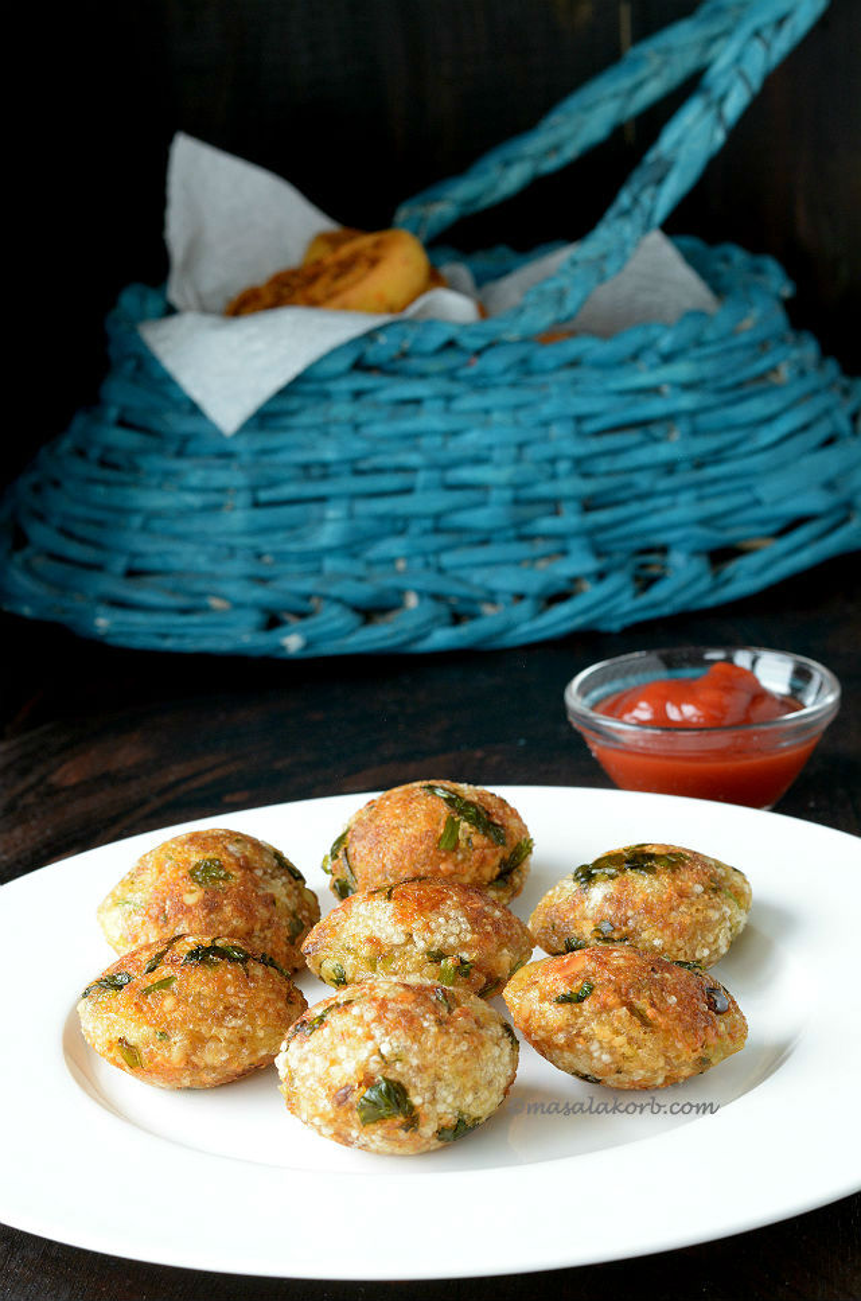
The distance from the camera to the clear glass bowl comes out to 0.60 m.
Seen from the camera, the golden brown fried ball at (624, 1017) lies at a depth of 0.45 m.
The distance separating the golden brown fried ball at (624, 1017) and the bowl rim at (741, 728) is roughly 0.16 m.
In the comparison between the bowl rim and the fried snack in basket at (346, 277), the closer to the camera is the bowl rim.
